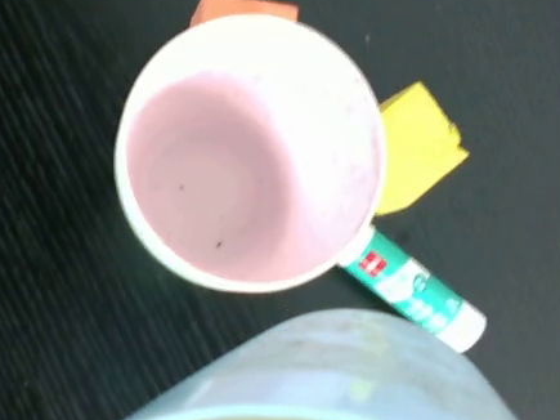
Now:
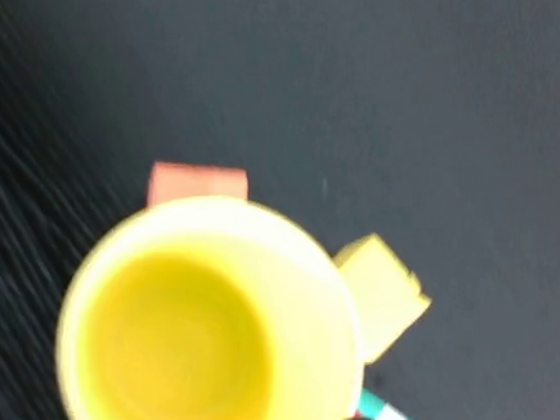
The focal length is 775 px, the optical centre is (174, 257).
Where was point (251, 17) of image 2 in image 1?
out of view
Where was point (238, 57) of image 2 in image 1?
out of view
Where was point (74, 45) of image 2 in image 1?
out of view
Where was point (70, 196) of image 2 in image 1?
[106, 23]
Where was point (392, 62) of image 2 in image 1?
out of view
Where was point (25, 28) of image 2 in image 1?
out of view
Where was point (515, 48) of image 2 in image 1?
out of view
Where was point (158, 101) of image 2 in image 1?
out of view
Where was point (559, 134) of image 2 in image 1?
out of view
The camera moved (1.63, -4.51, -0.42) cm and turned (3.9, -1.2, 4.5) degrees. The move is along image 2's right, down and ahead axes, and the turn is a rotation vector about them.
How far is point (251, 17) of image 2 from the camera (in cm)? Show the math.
Match in image 1: out of view, so can't triangulate
Depth ≈ 33.8 cm
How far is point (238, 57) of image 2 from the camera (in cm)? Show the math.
Match in image 1: out of view, so can't triangulate
Depth ≈ 33.6 cm
